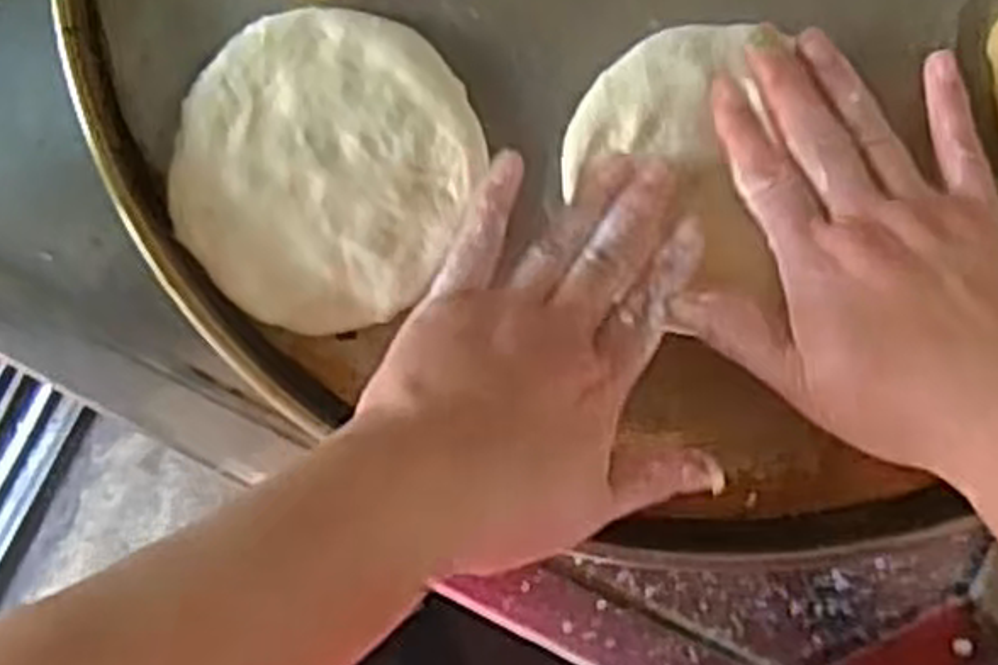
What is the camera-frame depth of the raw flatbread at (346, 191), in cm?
51.0
